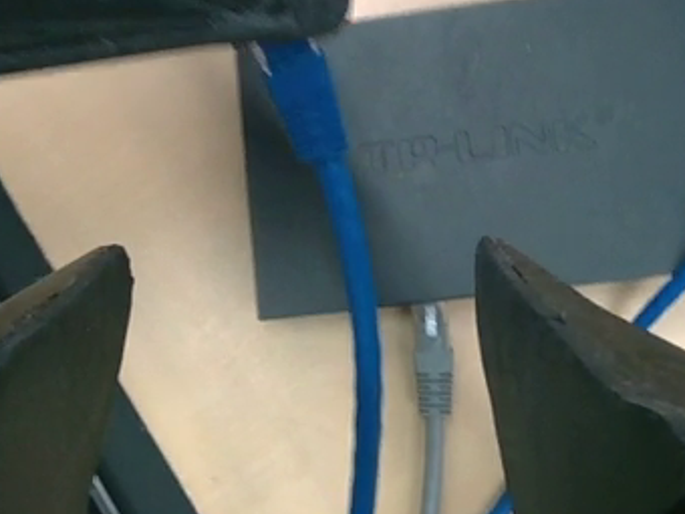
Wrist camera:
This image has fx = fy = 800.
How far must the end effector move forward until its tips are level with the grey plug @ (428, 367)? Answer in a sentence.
The forward offset of the grey plug @ (428, 367) from the gripper's fingertips along the approach axis is 3.4 centimeters.

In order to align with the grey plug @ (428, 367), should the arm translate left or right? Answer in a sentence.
The lateral correction needed for the grey plug @ (428, 367) is to the right.

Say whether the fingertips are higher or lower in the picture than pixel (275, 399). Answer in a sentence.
The fingertips are higher in the picture.

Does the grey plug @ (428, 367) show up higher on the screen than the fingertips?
No.

